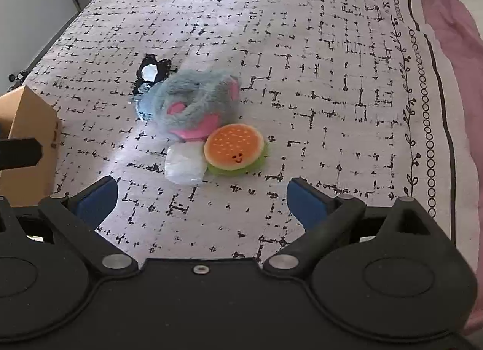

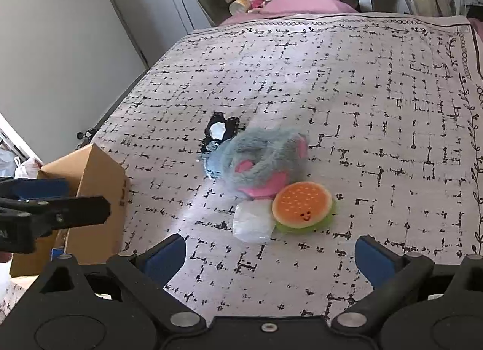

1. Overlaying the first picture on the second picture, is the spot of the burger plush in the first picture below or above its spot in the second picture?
above
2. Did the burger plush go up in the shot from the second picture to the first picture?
yes
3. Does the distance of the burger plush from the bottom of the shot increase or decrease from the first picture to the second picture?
decrease
